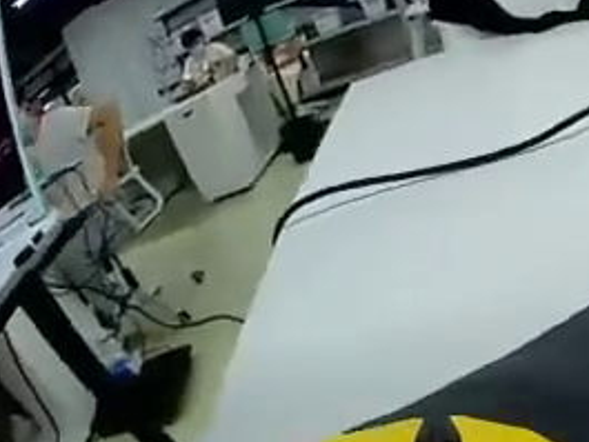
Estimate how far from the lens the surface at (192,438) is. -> 135.1 cm
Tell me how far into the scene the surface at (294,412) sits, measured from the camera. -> 21.4 cm
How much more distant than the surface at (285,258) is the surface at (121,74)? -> 546.0 cm
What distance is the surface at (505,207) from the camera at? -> 27.7 cm
